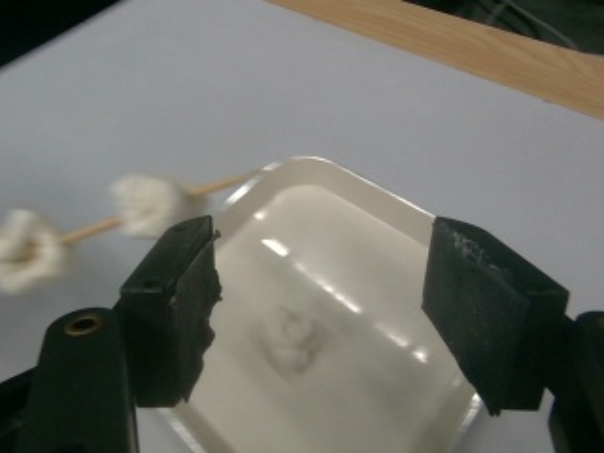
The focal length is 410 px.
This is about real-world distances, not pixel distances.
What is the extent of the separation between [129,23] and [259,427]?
0.392 meters

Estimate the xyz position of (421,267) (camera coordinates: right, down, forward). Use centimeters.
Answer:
(6.1, 2.1, 21.5)

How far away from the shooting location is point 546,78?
32.4 cm

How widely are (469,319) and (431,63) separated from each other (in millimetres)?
278

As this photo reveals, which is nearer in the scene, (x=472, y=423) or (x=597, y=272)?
(x=472, y=423)

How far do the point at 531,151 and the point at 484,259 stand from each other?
21.1 centimetres

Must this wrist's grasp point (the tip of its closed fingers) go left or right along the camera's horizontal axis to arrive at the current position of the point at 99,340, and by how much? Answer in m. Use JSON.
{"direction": "left", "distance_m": 0.035}

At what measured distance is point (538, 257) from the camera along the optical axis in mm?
214

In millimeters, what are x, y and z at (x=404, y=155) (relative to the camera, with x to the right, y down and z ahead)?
(65, -45, 263)

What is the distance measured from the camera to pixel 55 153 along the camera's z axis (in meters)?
0.293

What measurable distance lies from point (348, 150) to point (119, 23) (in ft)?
0.951

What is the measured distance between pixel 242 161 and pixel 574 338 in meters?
0.229

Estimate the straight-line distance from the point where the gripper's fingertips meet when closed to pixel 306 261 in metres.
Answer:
0.110

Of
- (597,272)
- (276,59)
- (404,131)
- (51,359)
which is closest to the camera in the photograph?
(51,359)

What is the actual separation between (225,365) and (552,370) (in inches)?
5.90

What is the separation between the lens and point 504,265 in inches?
3.02

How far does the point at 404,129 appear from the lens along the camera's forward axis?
276mm

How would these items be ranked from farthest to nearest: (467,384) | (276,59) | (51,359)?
(276,59) → (467,384) → (51,359)

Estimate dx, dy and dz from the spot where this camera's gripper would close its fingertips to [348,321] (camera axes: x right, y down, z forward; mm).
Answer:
(19, 40, 88)

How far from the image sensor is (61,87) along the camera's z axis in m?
0.341

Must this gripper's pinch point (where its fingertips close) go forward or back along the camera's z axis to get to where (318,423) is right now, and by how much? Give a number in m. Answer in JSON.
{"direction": "forward", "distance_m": 0.063}

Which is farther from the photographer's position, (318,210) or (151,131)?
(151,131)

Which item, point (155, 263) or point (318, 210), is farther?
point (318, 210)

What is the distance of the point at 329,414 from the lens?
7.00 inches

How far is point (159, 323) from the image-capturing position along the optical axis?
0.069 m

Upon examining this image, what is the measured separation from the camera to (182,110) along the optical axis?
1.012 feet

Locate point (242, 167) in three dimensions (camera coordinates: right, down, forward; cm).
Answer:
(-4.0, -3.9, 26.9)
